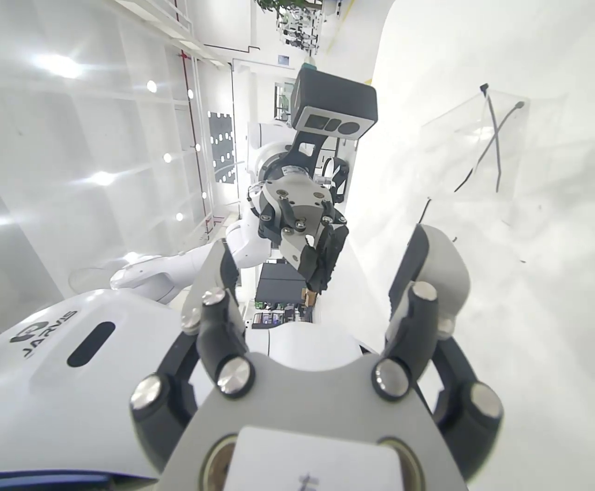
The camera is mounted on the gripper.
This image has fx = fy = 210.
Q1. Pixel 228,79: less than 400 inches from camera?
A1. yep

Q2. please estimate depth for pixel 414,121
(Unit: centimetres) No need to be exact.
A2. Approximately 35 centimetres.

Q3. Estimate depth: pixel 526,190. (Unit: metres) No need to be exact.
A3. Somewhere near 0.18 metres.

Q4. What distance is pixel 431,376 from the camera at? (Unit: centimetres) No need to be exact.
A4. That's 26 centimetres.

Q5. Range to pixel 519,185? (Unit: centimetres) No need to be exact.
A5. Its depth is about 18 centimetres.

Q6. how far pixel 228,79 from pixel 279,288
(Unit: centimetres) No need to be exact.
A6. 714 centimetres or so.

